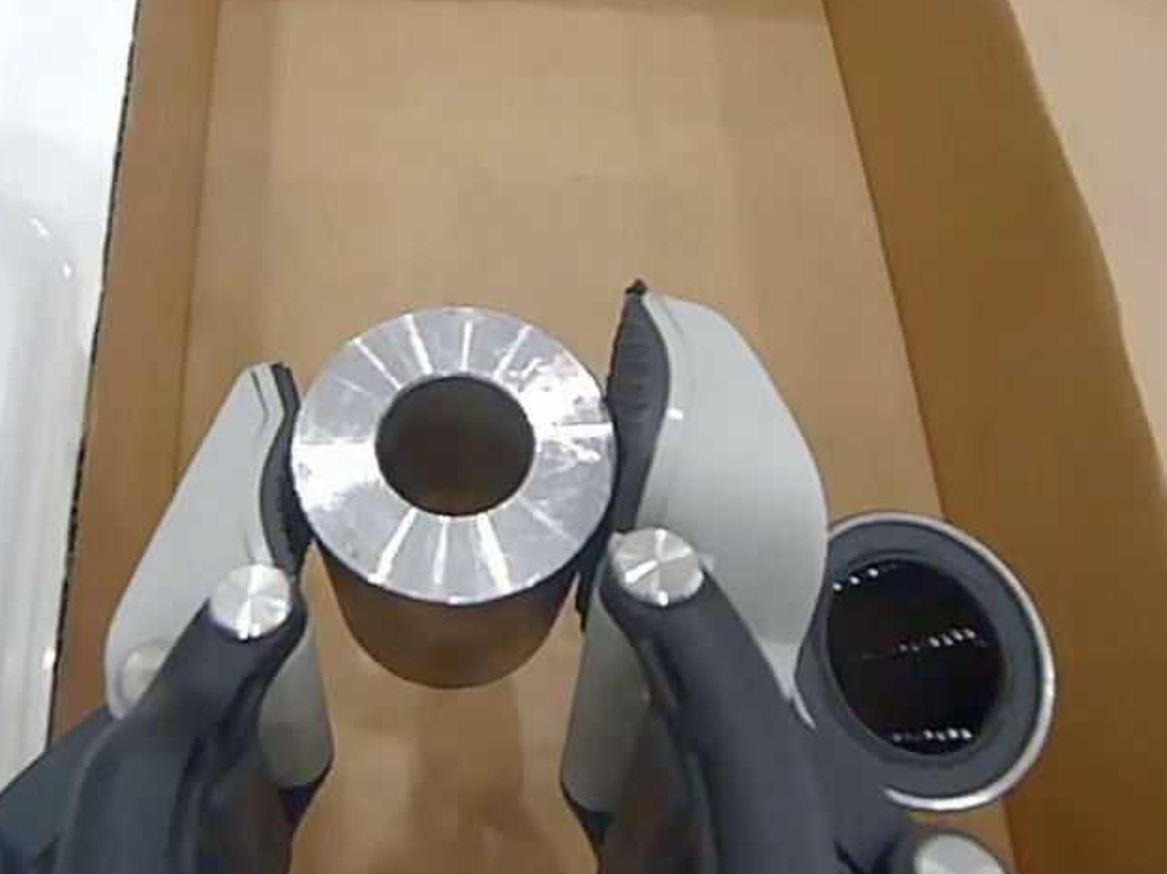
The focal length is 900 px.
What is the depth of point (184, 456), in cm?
22.2
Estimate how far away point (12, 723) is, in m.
0.12
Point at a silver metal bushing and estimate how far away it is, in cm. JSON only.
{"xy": [488, 430], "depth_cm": 11.8}
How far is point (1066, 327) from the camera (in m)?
0.20
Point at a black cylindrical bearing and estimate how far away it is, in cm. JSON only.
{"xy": [922, 657], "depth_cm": 17.1}
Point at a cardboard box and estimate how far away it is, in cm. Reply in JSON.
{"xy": [989, 87], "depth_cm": 23.0}
